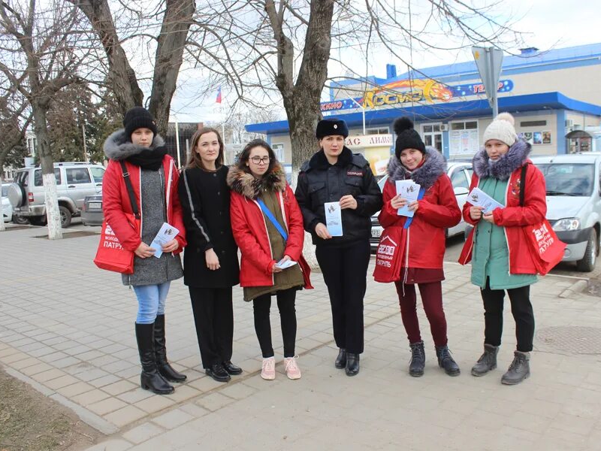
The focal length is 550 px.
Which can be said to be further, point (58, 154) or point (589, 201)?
point (58, 154)

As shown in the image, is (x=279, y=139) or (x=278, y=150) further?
(x=279, y=139)

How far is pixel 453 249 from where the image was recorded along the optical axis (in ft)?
34.3

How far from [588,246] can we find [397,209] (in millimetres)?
4929

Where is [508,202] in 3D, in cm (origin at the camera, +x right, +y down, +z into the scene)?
(148, -16, 391)

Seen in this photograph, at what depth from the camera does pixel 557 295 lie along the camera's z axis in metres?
6.53

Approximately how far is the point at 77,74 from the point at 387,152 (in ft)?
23.7

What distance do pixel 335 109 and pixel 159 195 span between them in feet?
87.8

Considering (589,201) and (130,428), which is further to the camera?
(589,201)

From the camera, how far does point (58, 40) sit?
831 cm

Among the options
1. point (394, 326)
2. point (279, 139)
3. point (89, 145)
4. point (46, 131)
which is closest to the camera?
point (394, 326)

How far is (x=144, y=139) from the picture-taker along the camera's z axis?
13.0 feet

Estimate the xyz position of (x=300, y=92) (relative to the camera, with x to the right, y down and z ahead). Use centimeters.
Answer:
(1, -194, 806)

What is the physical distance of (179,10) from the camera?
7589mm

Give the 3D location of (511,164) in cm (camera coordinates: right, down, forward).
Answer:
(148, -43, 385)

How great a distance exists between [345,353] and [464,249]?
127cm

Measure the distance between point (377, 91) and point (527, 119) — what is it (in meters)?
21.8

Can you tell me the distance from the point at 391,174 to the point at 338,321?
1.25m

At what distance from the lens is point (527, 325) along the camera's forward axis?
3.99m

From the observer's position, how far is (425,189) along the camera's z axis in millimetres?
4088

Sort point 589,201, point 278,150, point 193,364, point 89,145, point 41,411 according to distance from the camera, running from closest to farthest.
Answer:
point 41,411 → point 193,364 → point 589,201 → point 278,150 → point 89,145

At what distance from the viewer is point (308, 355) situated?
4832 millimetres

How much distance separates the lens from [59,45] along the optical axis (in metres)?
8.18
